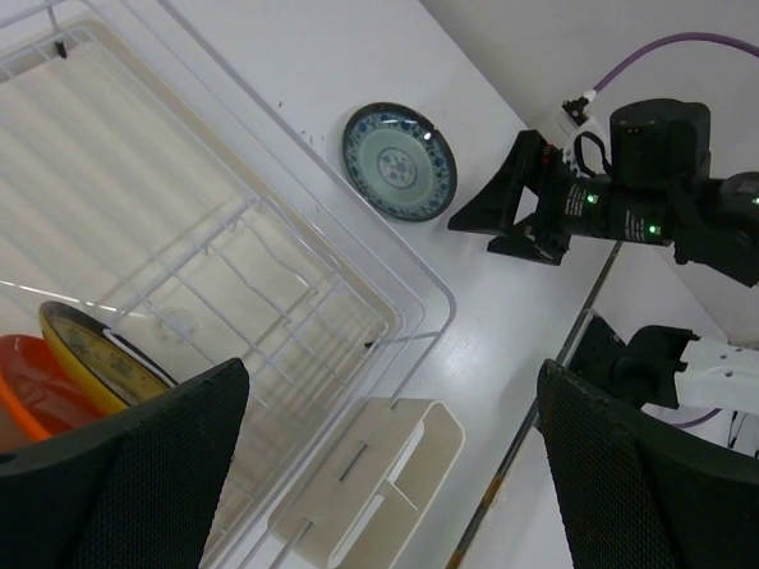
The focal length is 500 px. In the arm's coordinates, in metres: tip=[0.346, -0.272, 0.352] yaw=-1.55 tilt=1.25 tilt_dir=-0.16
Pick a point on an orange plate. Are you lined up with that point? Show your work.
Orange plate: at (23, 358)
Where the gripper would land if lowered straight down: (219, 435)
Gap right in the picture ≈ -0.126 m
Gap up in the picture ≈ 0.031 m
Picture right, in the arm's axes = (cos(yaw), sin(yaw)) = (cos(-1.55), sin(-1.55)) = (0.021, -1.000)
Picture up, in the arm's axes = (-sin(yaw), cos(yaw)) = (1.000, 0.021)
Move = gap right × picture right + gap up × picture up = -0.126 × (0.021, -1.000) + 0.031 × (1.000, 0.021) = (0.028, 0.127) m
New position = tip + move = (0.346, -0.272) + (0.028, 0.127) = (0.374, -0.145) m
Length of the move = √(0.028² + 0.127²) = 0.130 m
Lined up (within 0.02 m)? 0.130 ≥ 0.02, so no
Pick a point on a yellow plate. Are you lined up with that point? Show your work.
Yellow plate: at (111, 371)
Where the gripper would land if lowered straight down: (219, 435)
Gap right in the picture ≈ -0.081 m
Gap up in the picture ≈ 0.024 m
Picture right, in the arm's axes = (cos(yaw), sin(yaw)) = (cos(-1.55), sin(-1.55)) = (0.021, -1.000)
Picture up, in the arm's axes = (-sin(yaw), cos(yaw)) = (1.000, 0.021)
Move = gap right × picture right + gap up × picture up = -0.081 × (0.021, -1.000) + 0.024 × (1.000, 0.021) = (0.022, 0.082) m
New position = tip + move = (0.346, -0.272) + (0.022, 0.082) = (0.368, -0.190) m
Length of the move = √(0.022² + 0.082²) = 0.085 m
Lined up (within 0.02 m)? 0.085 ≥ 0.02, so no
